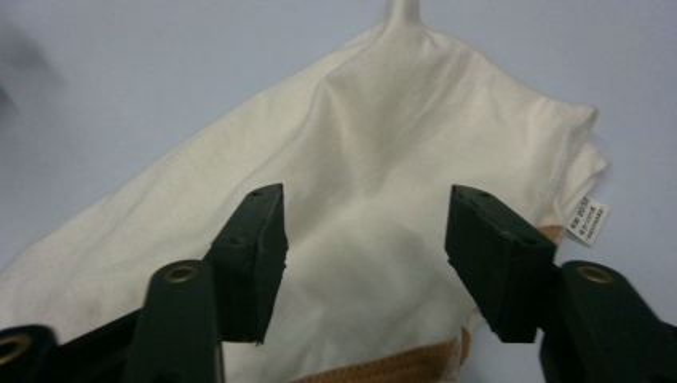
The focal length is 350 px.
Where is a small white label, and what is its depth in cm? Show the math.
Pixel: (589, 217)
Edge pixels: (573, 213), (600, 226)
Size in pixels = sqrt((600 - 573)**2 + (226 - 213)**2) = 30 px
Actual size ~ 1.1 cm
Distance = focal length * actual size / size in pixels = 350 * 1.1 / 30 = 12.8 cm
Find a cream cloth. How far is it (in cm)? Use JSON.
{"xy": [382, 176], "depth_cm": 15.3}
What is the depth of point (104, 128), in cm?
17.9
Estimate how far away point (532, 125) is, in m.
0.16
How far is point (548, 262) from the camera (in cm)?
6.7
